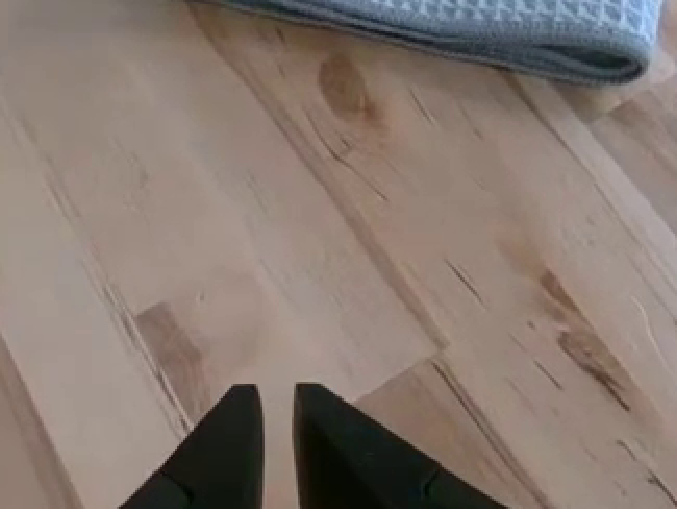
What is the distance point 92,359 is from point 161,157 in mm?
79

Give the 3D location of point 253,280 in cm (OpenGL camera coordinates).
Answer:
(-3.0, -0.9, -23.5)

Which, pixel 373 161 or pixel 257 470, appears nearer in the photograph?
pixel 257 470

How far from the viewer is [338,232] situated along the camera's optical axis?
24.4 centimetres

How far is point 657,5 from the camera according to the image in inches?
10.50

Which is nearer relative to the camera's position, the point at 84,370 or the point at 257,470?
the point at 257,470

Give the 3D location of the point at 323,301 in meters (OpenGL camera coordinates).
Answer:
(-0.006, -0.016, -0.235)

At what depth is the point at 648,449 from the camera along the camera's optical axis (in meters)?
0.228

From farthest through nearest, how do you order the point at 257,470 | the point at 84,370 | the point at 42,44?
1. the point at 42,44
2. the point at 84,370
3. the point at 257,470

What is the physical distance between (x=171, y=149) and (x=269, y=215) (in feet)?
0.150

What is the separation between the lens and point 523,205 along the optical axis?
9.98 inches

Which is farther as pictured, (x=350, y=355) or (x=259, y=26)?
(x=259, y=26)

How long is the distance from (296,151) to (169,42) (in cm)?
7.0

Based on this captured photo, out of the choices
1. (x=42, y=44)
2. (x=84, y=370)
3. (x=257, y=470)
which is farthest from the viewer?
(x=42, y=44)

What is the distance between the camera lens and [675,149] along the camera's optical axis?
0.872ft

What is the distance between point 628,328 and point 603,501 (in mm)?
57

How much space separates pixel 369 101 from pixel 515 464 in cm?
13.7

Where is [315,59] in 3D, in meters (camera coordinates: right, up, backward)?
(-0.010, 0.075, -0.268)

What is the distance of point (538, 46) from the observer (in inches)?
10.39

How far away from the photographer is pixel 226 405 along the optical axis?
0.092 m

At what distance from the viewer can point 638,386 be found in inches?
9.23

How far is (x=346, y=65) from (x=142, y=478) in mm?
169

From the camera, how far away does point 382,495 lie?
2.73 inches
